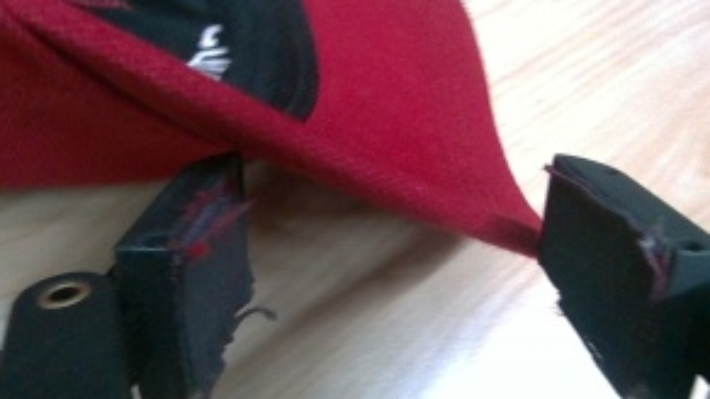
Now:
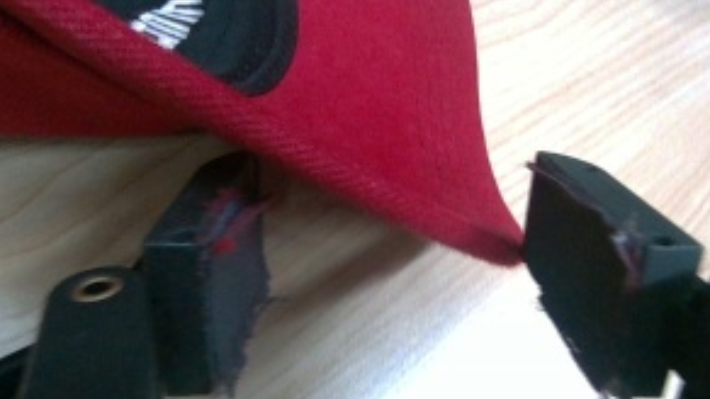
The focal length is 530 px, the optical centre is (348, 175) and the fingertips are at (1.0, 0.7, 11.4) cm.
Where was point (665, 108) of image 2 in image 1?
[630, 76]
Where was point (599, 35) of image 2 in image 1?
[562, 11]
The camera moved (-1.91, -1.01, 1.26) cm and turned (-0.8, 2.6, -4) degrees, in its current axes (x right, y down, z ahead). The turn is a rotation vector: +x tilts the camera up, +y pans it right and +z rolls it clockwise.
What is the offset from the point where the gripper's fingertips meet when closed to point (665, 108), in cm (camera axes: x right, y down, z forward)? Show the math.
Match in image 1: (630, 76)
Lens distortion: small
Corrected for the turn = (630, 76) rotated by (0.8, -2.6, 4) degrees = (607, 89)
Shift in x = 607 - 665 = -58 px
Pixels from centre = 607 - 348 = 259 px
Depth = (focal length * move right - pixels from centre * move ahead) / shift = (530 * (-1.91) - 259 * 1.26) / (-58) = (-1012.3 - 326.34) / (-58) = -1338.64 / (-58) = 23.1 cm
Right of the camera ~ 14.0 cm
Down from the camera ~ -3.0 cm
Offset = (right, down, depth) - fingertips = (14.0, -3.0, 23.1) - (1.0, 0.7, 11.4) = (13.0, -3.7, 11.7) cm
Would closing now pinch that exact spot? no
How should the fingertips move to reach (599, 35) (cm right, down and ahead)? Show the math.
Match in image 1: (562, 11)
Lens distortion: small
Corrected for the turn = (562, 11) rotated by (0.8, -2.6, 4) degrees = (546, 20)
Shift in x = 546 - 599 = -53 px
Pixels from centre = 546 - 348 = 198 px
Depth = (focal length * move right - pixels from centre * move ahead) / shift = (530 * (-1.91) - 198 * 1.26) / (-53) = (-1012.3 - 249.48) / (-53) = -1261.78 / (-53) = 23.8 cm
Right of the camera ~ 11.4 cm
Down from the camera ~ -6.4 cm
Offset = (right, down, depth) - fingertips = (11.4, -6.4, 23.8) - (1.0, 0.7, 11.4) = (10.4, -7.1, 12.4) cm
Would closing now pinch that exact spot? no
